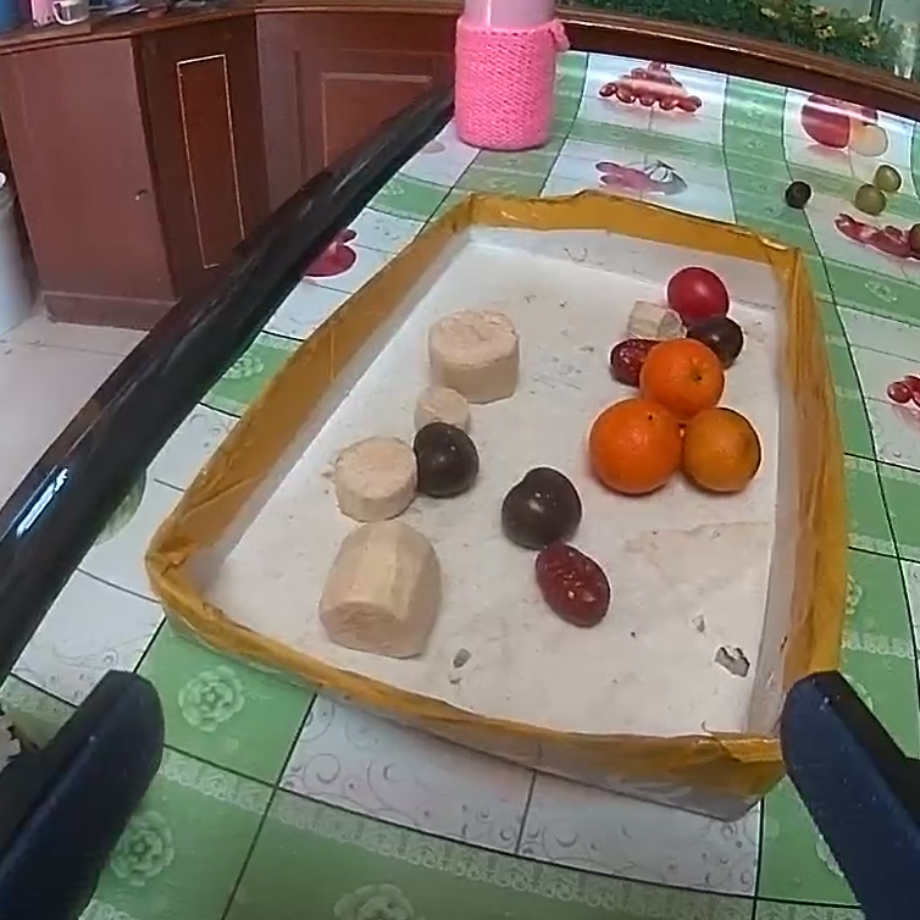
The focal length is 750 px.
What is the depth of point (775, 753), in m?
0.154
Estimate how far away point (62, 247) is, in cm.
152.6
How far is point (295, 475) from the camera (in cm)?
27.4
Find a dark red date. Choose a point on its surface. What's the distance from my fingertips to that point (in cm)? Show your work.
Where the fingertips would meet: pixel (467, 655), depth ≈ 13.1 cm
Dark red date: pixel (572, 580), depth ≈ 22.9 cm
Forward = object depth − fingertip depth = 22.9 − 13.1 = 9.8 cm
Right of the fingertips ≈ 3.2 cm
Down from the fingertips ≈ 0.3 cm
Distance = √(forward² + right² + down²) = √(9.8² + 3.2² + 0.3²) = 10.3 cm
